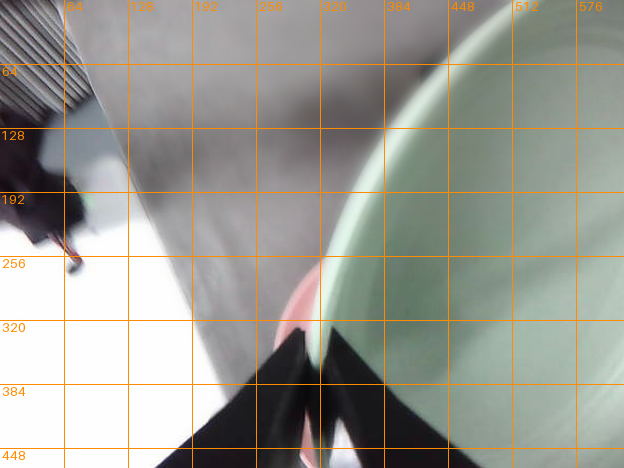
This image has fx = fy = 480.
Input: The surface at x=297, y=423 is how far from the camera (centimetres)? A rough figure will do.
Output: 10
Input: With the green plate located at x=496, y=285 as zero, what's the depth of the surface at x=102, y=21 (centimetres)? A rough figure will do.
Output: 43
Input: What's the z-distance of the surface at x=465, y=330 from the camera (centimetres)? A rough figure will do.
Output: 17
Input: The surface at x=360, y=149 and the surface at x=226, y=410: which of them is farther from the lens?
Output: surface at x=360, y=149
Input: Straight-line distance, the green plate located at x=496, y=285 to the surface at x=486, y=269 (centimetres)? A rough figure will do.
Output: 1
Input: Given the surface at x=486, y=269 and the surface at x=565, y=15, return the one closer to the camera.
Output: surface at x=565, y=15
